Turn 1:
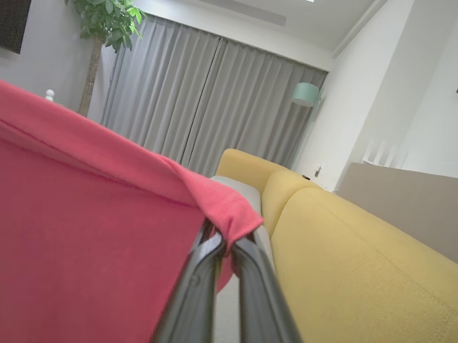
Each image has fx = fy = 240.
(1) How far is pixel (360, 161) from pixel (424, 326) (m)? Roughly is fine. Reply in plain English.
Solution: Around 1.4 meters.
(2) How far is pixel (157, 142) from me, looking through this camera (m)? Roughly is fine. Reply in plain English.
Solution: About 3.6 meters from the camera.
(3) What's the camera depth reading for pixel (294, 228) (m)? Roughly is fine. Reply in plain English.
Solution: Approximately 1.0 meters.
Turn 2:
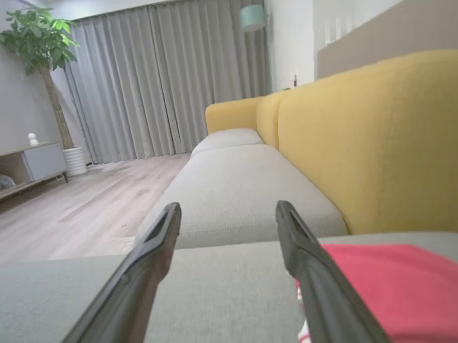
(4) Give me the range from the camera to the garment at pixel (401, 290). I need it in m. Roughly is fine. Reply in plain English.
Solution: The camera is 0.2 meters from the garment at pixel (401, 290).
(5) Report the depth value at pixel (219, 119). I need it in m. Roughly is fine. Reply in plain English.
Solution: Roughly 3.0 meters from the viewpoint.
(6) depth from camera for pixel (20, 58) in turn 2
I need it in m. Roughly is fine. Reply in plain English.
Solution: Around 2.7 meters.
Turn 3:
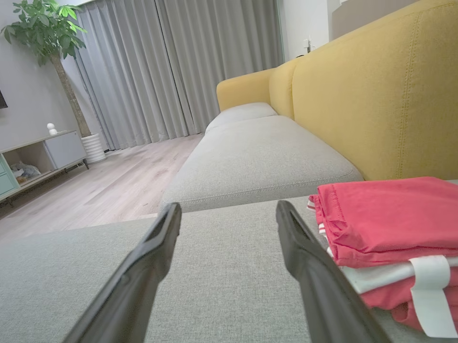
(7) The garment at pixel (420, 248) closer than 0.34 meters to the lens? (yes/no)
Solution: Yes.
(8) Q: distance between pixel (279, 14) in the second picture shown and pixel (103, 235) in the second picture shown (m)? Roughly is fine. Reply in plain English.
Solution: 2.6 meters
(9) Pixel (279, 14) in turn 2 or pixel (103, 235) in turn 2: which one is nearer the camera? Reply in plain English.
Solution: Pixel (103, 235) in turn 2 is nearer.
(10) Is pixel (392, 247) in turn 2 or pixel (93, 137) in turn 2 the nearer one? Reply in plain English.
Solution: Going with pixel (392, 247) in turn 2.
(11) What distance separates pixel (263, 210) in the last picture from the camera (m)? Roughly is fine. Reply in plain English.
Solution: I'd say 0.4 meters.
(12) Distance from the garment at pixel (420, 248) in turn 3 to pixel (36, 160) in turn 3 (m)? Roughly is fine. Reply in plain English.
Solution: Approximately 3.1 meters.
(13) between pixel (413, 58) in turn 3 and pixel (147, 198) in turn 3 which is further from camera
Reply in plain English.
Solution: Pixel (147, 198) in turn 3 is farther.
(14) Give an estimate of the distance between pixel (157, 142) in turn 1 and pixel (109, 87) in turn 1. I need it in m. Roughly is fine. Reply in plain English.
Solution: I get 1.1 meters.
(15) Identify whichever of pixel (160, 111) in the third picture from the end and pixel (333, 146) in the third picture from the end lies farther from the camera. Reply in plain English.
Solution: pixel (160, 111) in the third picture from the end
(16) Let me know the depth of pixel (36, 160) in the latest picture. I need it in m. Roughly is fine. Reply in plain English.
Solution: About 2.4 meters.
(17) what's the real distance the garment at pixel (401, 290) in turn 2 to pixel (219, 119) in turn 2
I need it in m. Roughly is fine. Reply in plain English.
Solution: Roughly 2.9 meters in a straight line.
